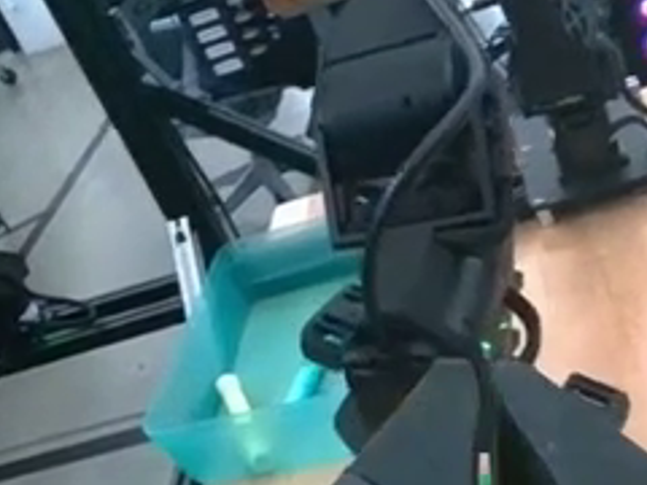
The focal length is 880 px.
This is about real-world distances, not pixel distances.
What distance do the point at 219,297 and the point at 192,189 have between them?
4.07 inches

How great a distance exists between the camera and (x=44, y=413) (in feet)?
8.61

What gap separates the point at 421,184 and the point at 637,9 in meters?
2.75

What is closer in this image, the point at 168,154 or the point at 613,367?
the point at 613,367

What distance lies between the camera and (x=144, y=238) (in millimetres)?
3321

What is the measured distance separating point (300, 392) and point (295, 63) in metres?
1.81

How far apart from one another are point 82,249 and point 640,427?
3146 millimetres

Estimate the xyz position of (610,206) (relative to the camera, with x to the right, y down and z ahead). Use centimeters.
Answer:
(25.4, -3.2, 75.9)

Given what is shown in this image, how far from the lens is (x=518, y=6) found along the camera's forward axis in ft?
2.14

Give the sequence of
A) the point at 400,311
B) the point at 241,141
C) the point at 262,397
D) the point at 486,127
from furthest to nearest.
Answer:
the point at 241,141, the point at 262,397, the point at 486,127, the point at 400,311

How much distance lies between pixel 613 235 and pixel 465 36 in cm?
41.1

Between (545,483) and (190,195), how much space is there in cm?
77.2

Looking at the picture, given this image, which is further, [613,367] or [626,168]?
[626,168]

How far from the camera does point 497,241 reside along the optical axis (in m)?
0.37

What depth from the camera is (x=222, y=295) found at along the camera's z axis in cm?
81.7

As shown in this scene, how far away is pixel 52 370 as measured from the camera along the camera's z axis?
282.9 cm

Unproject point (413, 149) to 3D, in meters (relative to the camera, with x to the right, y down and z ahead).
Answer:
(0.038, -0.038, 0.360)

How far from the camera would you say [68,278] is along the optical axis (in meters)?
3.29

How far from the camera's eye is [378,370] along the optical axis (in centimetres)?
34.7

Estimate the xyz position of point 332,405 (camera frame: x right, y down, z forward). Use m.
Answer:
(0.008, 0.110, 0.593)

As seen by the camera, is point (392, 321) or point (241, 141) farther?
point (241, 141)

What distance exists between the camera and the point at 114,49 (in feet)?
2.55

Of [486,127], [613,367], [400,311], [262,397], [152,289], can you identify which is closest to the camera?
[400,311]
